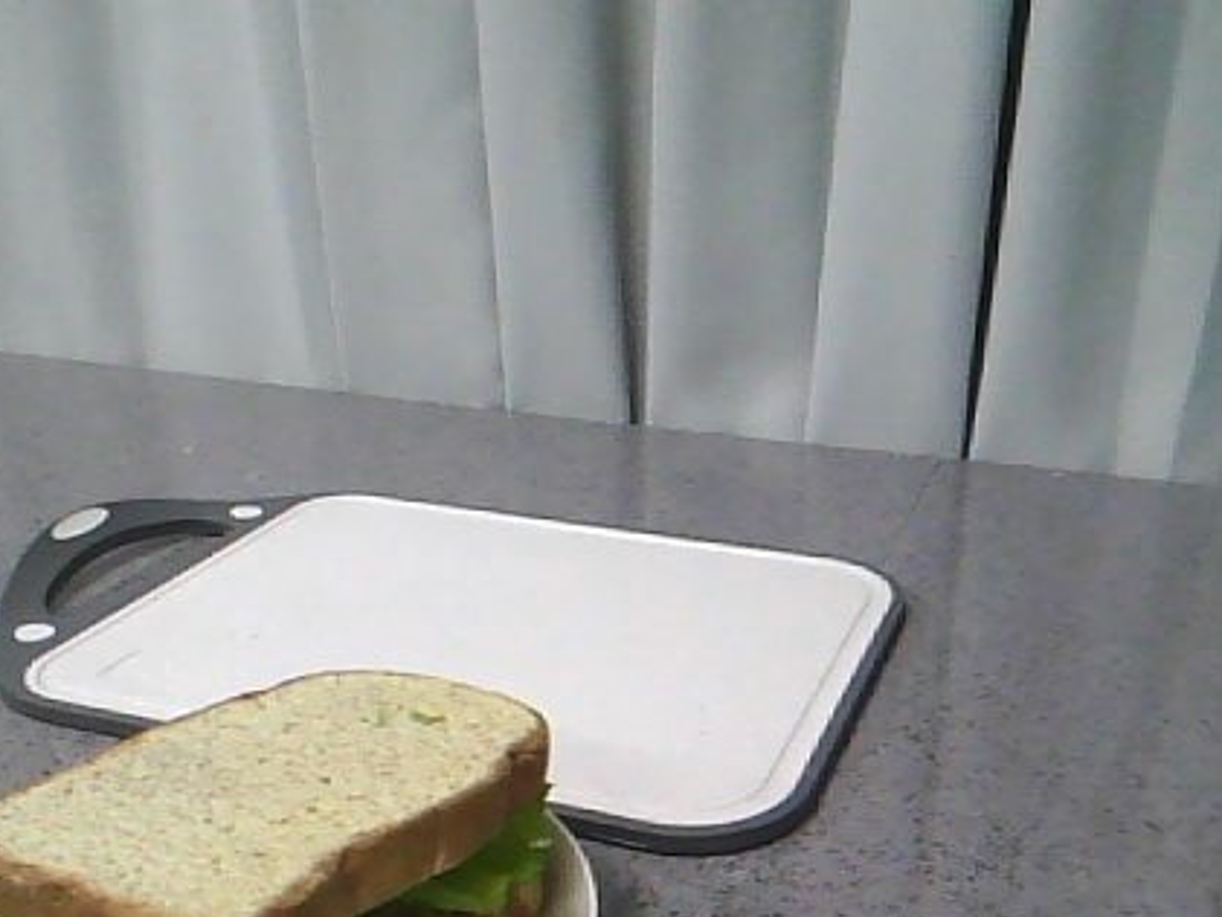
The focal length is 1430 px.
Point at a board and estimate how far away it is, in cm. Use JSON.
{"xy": [500, 622], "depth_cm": 59.5}
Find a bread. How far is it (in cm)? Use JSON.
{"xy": [251, 816], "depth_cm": 34.9}
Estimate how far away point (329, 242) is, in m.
0.884
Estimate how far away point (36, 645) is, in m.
0.579
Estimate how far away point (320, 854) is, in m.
0.328
